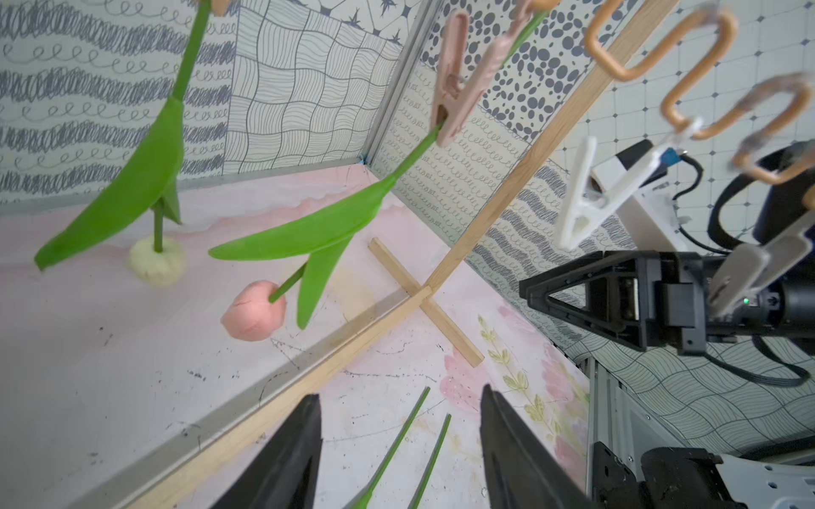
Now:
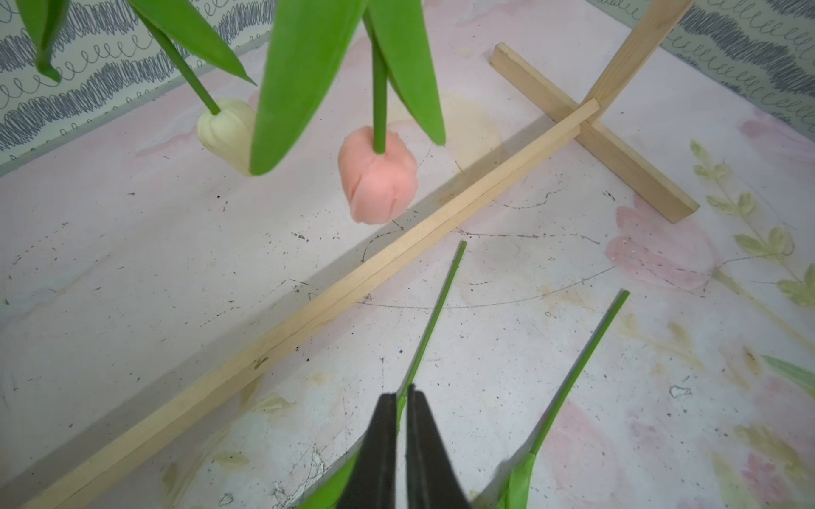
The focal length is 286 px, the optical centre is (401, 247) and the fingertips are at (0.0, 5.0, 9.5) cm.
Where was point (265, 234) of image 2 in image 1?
[156, 372]
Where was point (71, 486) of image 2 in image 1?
out of view
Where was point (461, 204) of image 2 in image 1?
[350, 352]
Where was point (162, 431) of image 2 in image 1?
out of view
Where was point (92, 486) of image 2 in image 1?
out of view
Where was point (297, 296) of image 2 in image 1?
[184, 440]
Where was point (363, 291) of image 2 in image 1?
[263, 429]
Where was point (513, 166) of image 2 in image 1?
[384, 324]
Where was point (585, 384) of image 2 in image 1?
[433, 496]
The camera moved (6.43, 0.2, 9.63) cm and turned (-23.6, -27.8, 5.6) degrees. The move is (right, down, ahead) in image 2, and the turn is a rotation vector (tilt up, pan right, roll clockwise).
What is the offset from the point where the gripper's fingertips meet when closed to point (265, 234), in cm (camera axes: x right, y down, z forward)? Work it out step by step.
In image 1: (156, 372)
Lens distortion: small
Corrected for the turn = (156, 372) rotated by (23.6, 27.8, -5.6) degrees = (351, 244)
Shift in x = 351 - 265 = 86 px
Pixels from centre = 351 - 401 = -50 px
Depth = (focal length · move right - pixels from centre · move ahead) / shift = (286 · 6.43 - (-50) · 9.63) / 86 = (1838.98 - (-481.5)) / 86 = 2320.48 / 86 = 27.0 cm
Right of the camera = (x - centre x) · depth / focal length = (265 - 401) · 27.0 / 286 = -12.8 cm
Down from the camera = (y - centre y) · depth / focal length = (234 - 247) · 27.0 / 286 = -1.2 cm
Offset = (right, down, depth) - fingertips = (-12.8, -1.2, 27.0) - (0.0, 5.0, 9.5) = (-12.8, -6.2, 17.5) cm
Between the fingers? no
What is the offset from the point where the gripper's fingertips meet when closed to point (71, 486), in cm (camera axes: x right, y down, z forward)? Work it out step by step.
In image 1: out of view, so can't triangulate
Depth ≈ 17.4 cm
Right of the camera ≈ -20.1 cm
Down from the camera ≈ 13.7 cm
Offset = (right, down, depth) - fingertips = (-20.1, 13.7, 17.4) - (0.0, 5.0, 9.5) = (-20.1, 8.7, 7.9) cm
Between the fingers? no
